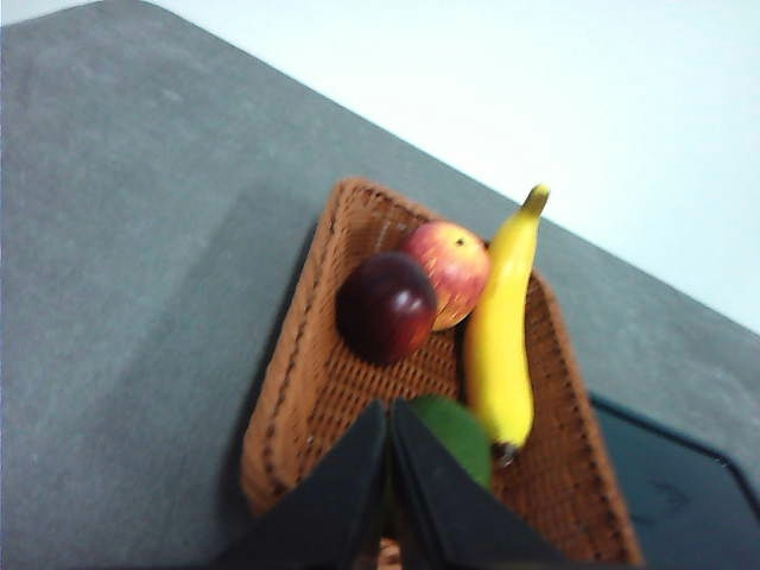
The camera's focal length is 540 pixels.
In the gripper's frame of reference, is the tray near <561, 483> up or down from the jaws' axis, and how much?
Down: 14.0 centimeters

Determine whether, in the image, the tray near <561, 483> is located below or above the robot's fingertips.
Below

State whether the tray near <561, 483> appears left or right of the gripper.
Right

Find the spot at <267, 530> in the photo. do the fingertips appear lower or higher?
Higher

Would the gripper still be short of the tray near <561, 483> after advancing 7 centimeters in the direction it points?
Yep

